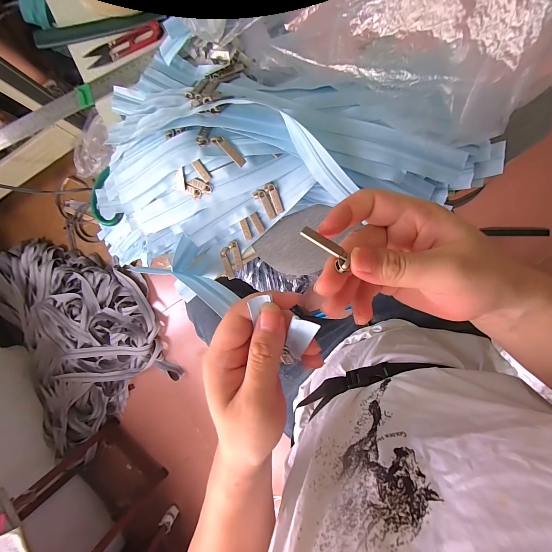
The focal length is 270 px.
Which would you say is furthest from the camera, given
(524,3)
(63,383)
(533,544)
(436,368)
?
(63,383)

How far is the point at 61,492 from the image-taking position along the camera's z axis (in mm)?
1020

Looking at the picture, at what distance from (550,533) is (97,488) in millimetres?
1542

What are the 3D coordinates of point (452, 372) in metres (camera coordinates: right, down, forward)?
(0.203, 0.110, 0.307)

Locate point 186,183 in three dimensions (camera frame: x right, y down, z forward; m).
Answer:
(-0.103, -0.107, 0.308)

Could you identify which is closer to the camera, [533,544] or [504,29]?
[533,544]

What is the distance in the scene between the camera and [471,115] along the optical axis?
0.761 ft

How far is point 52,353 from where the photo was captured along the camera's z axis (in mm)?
1150

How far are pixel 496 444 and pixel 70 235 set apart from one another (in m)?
1.505

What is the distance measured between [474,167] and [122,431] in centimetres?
145.9

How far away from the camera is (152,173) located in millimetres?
312

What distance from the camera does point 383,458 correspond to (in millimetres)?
227

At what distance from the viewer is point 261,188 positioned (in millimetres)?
305

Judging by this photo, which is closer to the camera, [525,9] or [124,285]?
[525,9]

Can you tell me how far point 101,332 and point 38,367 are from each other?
320 mm

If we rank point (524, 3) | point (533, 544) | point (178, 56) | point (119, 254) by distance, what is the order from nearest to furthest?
point (533, 544)
point (524, 3)
point (178, 56)
point (119, 254)

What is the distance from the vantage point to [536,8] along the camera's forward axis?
16.0 centimetres

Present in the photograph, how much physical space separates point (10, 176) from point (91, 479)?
125.7 cm

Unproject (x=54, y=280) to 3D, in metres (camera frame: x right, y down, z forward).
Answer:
(-0.941, 0.019, 1.137)

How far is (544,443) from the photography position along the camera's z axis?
0.179 m

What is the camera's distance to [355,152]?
0.275 m

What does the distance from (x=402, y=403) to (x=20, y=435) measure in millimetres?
1634

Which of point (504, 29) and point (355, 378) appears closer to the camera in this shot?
point (504, 29)
